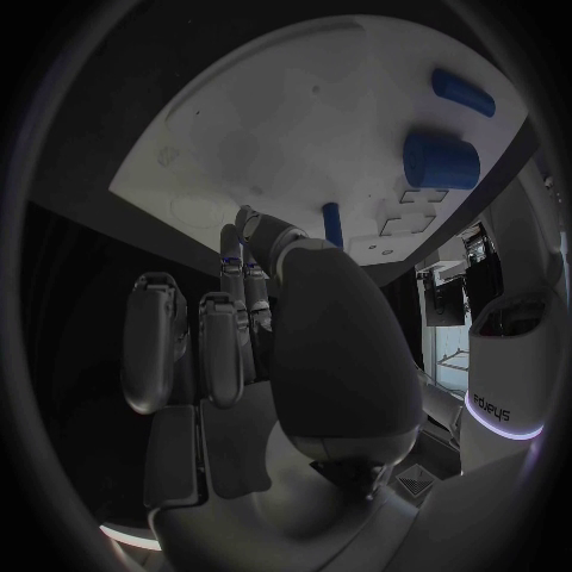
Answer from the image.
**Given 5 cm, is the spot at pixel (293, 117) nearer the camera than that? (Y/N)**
N.

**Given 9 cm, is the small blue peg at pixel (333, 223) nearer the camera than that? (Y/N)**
N.

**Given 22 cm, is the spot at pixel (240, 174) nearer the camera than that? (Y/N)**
Y.

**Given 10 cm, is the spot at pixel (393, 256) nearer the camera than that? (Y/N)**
N.

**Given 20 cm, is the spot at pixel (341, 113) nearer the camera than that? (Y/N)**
Y.

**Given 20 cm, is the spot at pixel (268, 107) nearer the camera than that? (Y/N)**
Y.

